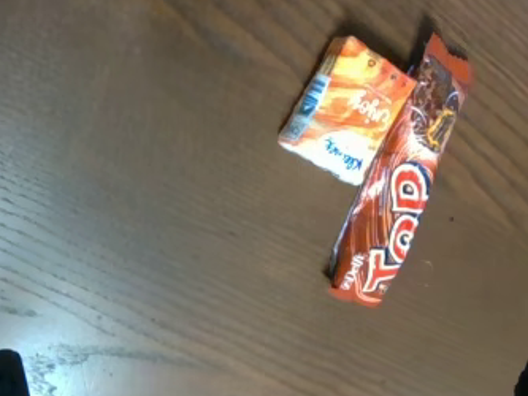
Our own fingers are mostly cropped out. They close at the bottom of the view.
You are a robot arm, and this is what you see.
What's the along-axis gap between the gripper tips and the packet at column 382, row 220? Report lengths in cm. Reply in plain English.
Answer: The axial distance from the jaws to the packet at column 382, row 220 is 21.8 centimetres.
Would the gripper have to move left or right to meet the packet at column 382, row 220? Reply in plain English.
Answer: Aligning the TCP with the packet at column 382, row 220 requires a shift to the right.
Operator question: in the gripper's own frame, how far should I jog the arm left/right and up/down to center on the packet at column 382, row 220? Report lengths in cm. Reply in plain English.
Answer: In gripper coordinates, pointing the fingers straight at the packet at column 382, row 220 calls for a shift of 7.3 centimetres right and 8.4 centimetres down.
